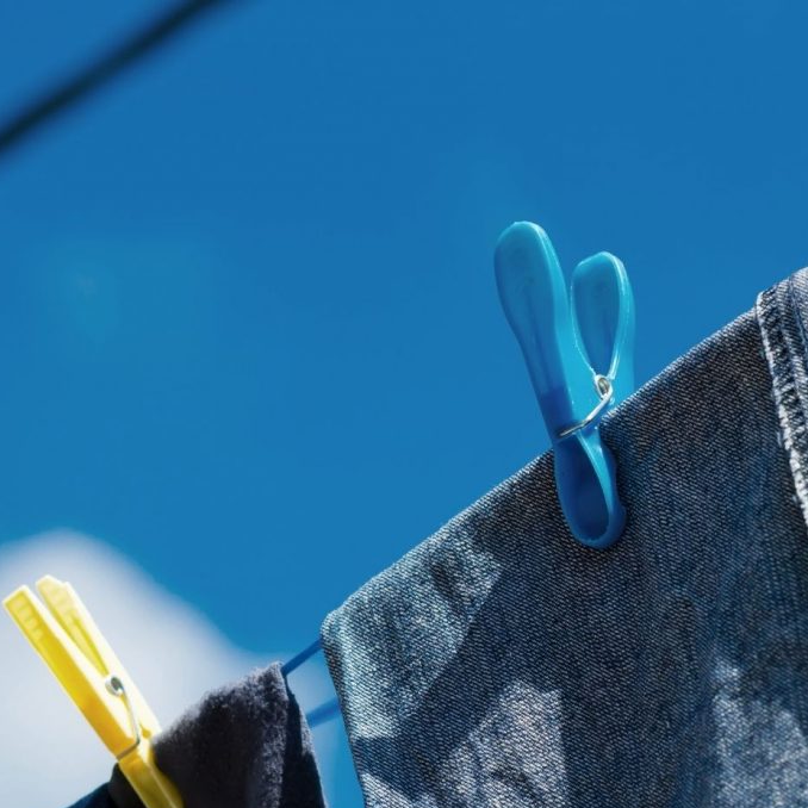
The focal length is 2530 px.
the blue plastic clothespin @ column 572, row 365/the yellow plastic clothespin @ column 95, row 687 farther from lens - The yellow plastic clothespin.
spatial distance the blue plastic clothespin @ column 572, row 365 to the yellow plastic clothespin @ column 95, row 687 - 16.5 cm.
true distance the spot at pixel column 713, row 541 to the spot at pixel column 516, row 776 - 6.8 cm.
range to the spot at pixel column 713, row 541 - 52.5 cm.
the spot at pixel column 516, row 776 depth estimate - 54.6 cm.
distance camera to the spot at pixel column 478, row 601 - 56.9 cm.
